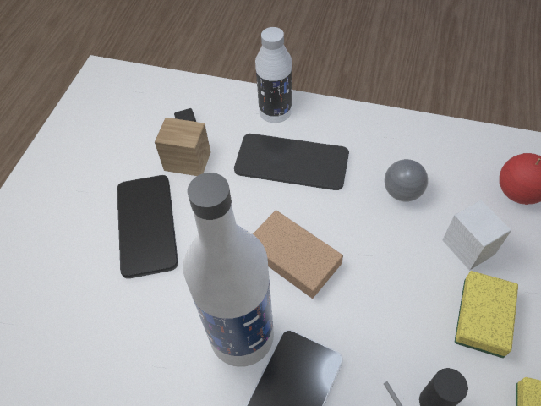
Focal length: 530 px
The actual distance between the block @ (183, 146) and the ball @ (406, 180) is close to 296 millimetres.
Going straight from pixel (122, 291) to the box @ (297, 254) covers 226 millimetres.
Measured in 3D, the distance from pixel (185, 365) to the bottle @ (227, 277) is 224 millimetres.
The camera sees the ball @ (406, 180) at a depth of 679 millimetres.
The box @ (297, 254) is at a depth of 654 millimetres.
Of the bottle @ (227, 277) and the block @ (183, 146), the more distant from the viewpoint is the block.
In the comparison between pixel (193, 153) and pixel (485, 349), the closer to the camera is pixel (485, 349).
